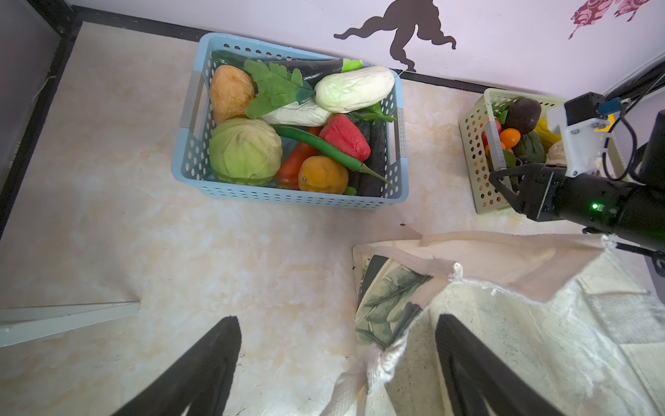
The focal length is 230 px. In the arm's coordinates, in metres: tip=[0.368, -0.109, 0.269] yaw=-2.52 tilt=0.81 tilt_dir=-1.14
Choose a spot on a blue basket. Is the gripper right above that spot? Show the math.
Blue basket: at (190, 165)
Spot straight below the gripper: (299, 297)
Error right in the image: about -0.145 m
Error up in the image: about 0.147 m
Image right, in the arm's axes = (cos(yaw), sin(yaw)) = (cos(-2.52), sin(-2.52)) = (-0.813, -0.582)
Image up, in the arm's axes = (-sin(yaw), cos(yaw)) = (0.582, -0.813)
Move = error right * image right + error up * image up = -0.145 * (-0.813, -0.582) + 0.147 * (0.582, -0.813) = (0.203, -0.035) m
Goal = tip + move = (0.368, -0.109) + (0.203, -0.035) = (0.571, -0.144) m
Distance to move = sqrt(0.203^2 + (-0.035)^2) = 0.206 m
Lined up (within 0.02 m)? 0.206 >= 0.02, so no
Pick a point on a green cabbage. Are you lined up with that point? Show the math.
Green cabbage: at (246, 143)
Spot straight below the gripper: (299, 297)
Error right in the image: about -0.077 m
Error up in the image: about 0.167 m
Image right, in the arm's axes = (cos(yaw), sin(yaw)) = (cos(-2.52), sin(-2.52)) = (-0.813, -0.582)
Image up, in the arm's axes = (-sin(yaw), cos(yaw)) = (0.582, -0.813)
Move = error right * image right + error up * image up = -0.077 * (-0.813, -0.582) + 0.167 * (0.582, -0.813) = (0.160, -0.091) m
Goal = tip + move = (0.368, -0.109) + (0.160, -0.091) = (0.528, -0.200) m
Distance to move = sqrt(0.160^2 + (-0.091)^2) = 0.184 m
Lined up (within 0.02 m)? 0.184 >= 0.02, so no
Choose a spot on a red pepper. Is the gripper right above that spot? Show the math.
Red pepper: at (340, 133)
Spot straight below the gripper: (299, 297)
Error right in the image: about 0.044 m
Error up in the image: about 0.207 m
Image right, in the arm's axes = (cos(yaw), sin(yaw)) = (cos(-2.52), sin(-2.52)) = (-0.813, -0.582)
Image up, in the arm's axes = (-sin(yaw), cos(yaw)) = (0.582, -0.813)
Move = error right * image right + error up * image up = 0.044 * (-0.813, -0.582) + 0.207 * (0.582, -0.813) = (0.085, -0.194) m
Goal = tip + move = (0.368, -0.109) + (0.085, -0.194) = (0.453, -0.303) m
Distance to move = sqrt(0.085^2 + (-0.194)^2) = 0.212 m
Lined up (within 0.02 m)? 0.212 >= 0.02, so no
